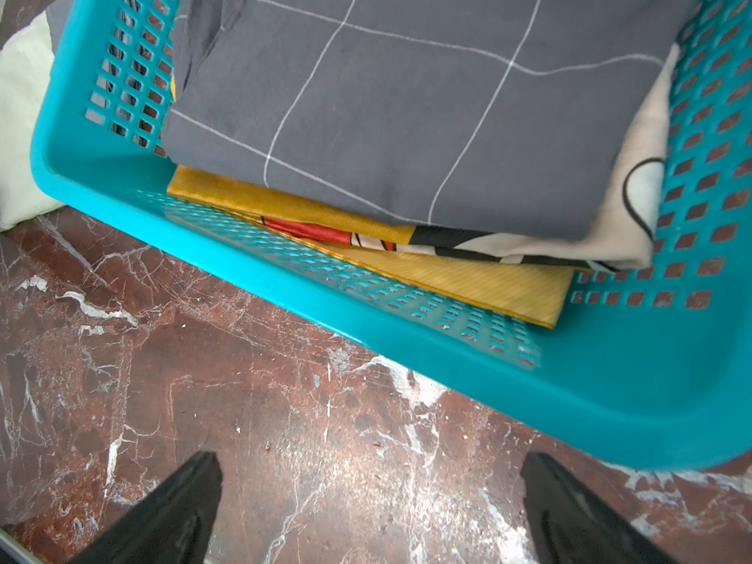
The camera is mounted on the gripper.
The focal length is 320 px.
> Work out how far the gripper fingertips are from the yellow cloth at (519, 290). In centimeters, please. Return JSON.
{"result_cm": 10.7}
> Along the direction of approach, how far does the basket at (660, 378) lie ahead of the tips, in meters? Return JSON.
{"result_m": 0.014}
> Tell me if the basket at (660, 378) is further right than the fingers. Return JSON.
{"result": true}
